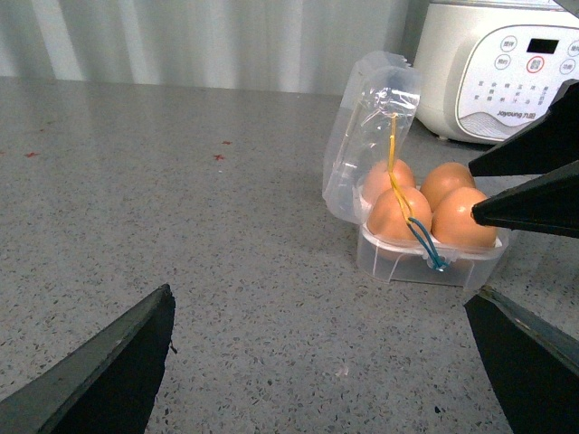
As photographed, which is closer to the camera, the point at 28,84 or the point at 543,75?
the point at 543,75

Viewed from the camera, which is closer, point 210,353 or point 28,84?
point 210,353

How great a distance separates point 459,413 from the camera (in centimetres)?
17.2

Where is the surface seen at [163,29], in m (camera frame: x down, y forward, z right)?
(-0.357, 0.663, -0.232)

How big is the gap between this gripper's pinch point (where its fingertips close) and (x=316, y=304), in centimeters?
13.1

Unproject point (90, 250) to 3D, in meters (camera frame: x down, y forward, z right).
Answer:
(0.021, 0.262, -0.145)

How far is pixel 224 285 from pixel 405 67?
0.17 metres

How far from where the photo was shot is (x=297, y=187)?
0.36 metres

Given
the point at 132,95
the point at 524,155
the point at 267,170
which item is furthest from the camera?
the point at 132,95

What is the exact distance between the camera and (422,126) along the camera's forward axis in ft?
1.85

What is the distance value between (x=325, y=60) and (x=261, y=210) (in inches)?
18.88

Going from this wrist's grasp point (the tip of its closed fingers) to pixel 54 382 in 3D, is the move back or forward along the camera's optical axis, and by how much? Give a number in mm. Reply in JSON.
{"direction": "back", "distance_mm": 37}

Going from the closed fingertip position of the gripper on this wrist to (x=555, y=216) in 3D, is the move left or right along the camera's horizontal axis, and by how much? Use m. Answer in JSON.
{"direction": "right", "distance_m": 0.108}

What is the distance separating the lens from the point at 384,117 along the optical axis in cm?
19.4

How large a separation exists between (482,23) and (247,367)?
1.469ft

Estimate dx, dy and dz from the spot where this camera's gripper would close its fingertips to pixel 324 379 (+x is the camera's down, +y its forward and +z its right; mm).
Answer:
(59, 83, 9)

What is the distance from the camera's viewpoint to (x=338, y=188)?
0.23 metres

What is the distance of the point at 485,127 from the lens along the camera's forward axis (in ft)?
1.49

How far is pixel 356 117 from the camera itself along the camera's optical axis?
20.3 cm

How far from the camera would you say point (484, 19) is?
407 mm

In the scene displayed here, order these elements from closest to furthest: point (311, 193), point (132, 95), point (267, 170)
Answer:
point (311, 193)
point (267, 170)
point (132, 95)

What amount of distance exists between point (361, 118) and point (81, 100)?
1.862 ft

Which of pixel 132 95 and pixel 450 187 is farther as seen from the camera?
pixel 132 95

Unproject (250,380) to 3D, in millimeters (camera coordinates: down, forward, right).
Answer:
(80, 182, -20)

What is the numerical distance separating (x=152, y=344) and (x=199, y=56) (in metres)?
0.71

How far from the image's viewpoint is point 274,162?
416mm

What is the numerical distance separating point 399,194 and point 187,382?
164 mm
